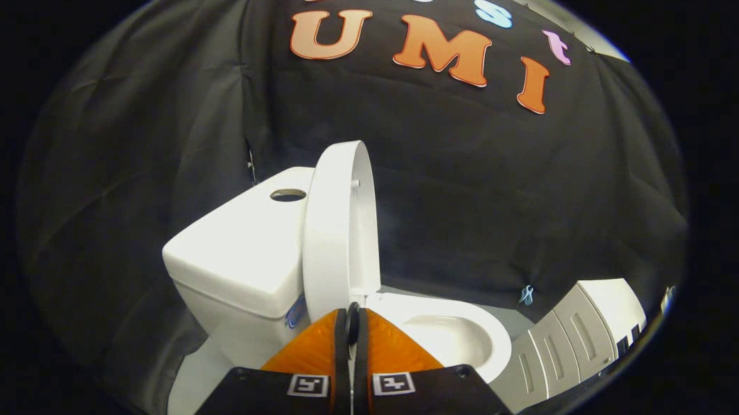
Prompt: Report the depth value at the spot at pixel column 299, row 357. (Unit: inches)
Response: 3.2 inches

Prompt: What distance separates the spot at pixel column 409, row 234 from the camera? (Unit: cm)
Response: 104.5 centimetres

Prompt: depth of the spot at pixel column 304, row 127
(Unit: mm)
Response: 892 millimetres

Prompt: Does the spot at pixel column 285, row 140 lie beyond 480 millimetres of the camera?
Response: yes

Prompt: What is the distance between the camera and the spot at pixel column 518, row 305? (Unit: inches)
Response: 44.1 inches

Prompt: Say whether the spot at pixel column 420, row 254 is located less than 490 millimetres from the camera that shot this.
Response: no

